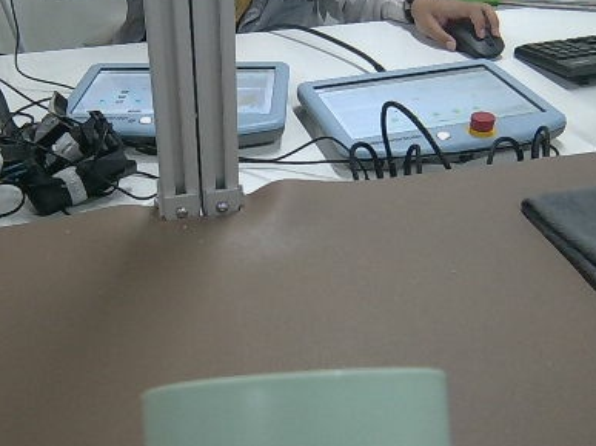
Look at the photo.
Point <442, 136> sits 86.7 centimeters from the camera.
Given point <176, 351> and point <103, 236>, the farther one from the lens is point <103, 236>.
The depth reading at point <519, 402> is 43.0 centimeters.
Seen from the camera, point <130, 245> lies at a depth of 54.9 centimeters.
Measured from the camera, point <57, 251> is 54.2 centimeters away.
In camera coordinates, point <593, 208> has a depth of 58.4 centimeters.
